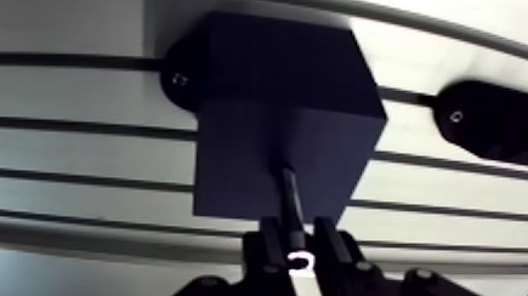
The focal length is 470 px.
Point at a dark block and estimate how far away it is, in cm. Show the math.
Position in the image: (288, 109)
Opposite edges: (196, 114), (384, 122)
Apparent span = √((384 − 196)² + (122 − 114)²) = 188 px
True span ≈ 7.6 cm
Distance = focal length × true span ÷ apparent span = 470 × 7.6 ÷ 188 = 19.0 cm
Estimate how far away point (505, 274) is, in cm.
39.7
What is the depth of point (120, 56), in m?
0.247
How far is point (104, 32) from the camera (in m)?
0.228
